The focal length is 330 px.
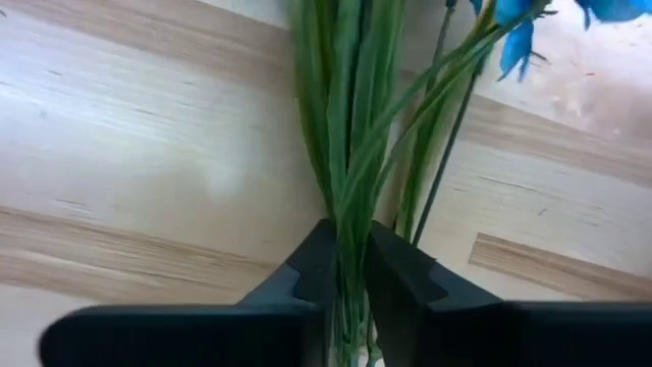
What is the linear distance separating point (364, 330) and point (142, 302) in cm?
7.5

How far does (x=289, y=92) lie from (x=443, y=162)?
2.20 inches

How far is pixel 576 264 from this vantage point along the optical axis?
0.121 meters

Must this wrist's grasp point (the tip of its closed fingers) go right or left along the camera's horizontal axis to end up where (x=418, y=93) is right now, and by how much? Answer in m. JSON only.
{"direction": "right", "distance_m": 0.019}

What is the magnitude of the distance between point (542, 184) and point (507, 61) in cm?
4.4

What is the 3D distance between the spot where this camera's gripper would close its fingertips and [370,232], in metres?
0.013

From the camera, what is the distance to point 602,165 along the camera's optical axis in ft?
0.380

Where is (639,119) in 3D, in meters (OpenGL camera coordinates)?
(0.110, 0.021, -0.114)

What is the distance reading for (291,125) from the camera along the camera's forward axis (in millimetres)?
106

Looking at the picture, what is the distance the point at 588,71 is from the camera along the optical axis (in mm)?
111

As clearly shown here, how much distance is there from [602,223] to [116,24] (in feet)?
0.577

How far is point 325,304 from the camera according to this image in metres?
0.059

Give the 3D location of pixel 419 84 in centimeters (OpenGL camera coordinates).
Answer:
(3.0, 3.1, -10.6)

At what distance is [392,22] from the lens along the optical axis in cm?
9.8

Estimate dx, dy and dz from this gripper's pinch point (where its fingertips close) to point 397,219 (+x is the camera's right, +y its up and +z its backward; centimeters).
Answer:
(1.4, 0.5, -0.4)

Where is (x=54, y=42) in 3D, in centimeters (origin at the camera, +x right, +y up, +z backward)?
(-8.0, 4.1, -9.8)

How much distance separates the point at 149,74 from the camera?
0.101 meters

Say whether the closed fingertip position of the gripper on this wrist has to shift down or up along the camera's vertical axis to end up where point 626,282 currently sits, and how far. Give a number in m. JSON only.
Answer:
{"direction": "down", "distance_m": 0.020}

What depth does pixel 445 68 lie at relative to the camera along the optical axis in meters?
0.107

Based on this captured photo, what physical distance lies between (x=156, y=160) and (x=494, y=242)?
4.65 inches

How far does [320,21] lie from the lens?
97 millimetres

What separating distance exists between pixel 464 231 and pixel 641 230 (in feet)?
0.221
